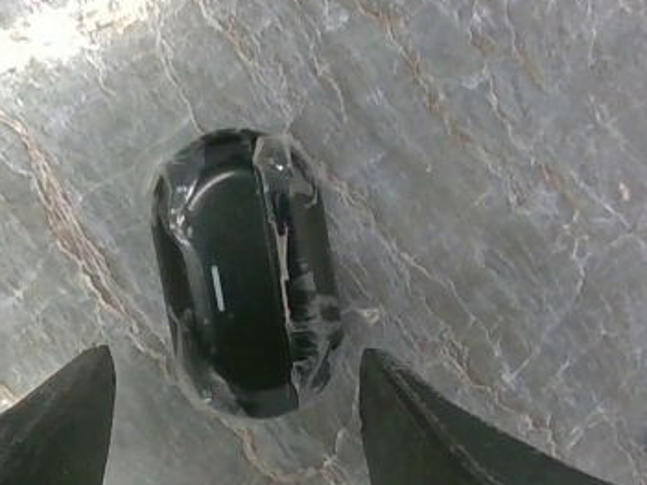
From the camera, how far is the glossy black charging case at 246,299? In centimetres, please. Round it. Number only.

16

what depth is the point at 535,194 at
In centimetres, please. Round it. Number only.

19

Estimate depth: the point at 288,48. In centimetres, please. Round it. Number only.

18

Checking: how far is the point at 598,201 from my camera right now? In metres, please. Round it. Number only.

0.20

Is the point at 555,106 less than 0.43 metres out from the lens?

Yes.

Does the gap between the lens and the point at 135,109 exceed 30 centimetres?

No.

